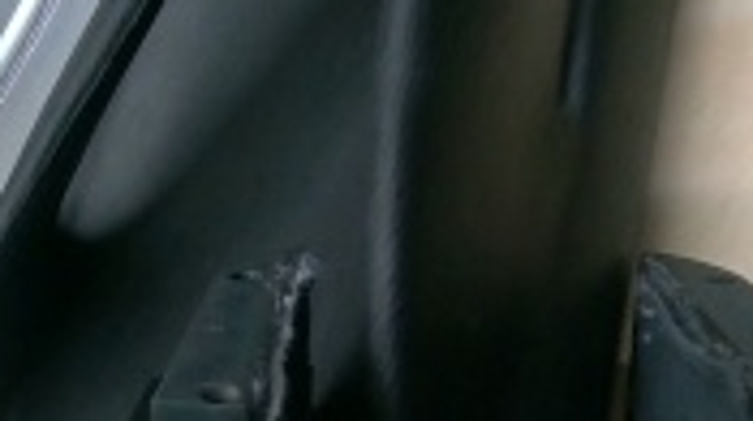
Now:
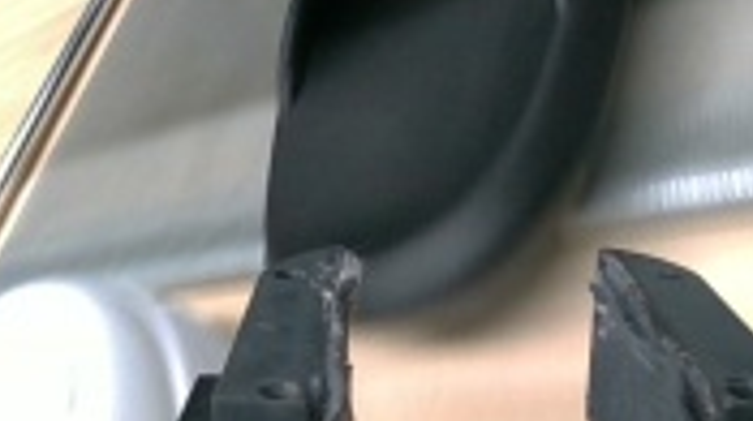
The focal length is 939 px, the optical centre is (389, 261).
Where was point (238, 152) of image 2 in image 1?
out of view
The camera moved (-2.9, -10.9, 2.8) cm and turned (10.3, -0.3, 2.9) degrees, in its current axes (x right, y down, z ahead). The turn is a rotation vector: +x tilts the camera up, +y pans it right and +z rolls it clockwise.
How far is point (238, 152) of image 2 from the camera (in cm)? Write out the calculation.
Match in image 1: out of view, so can't triangulate
Depth ≈ 30.6 cm
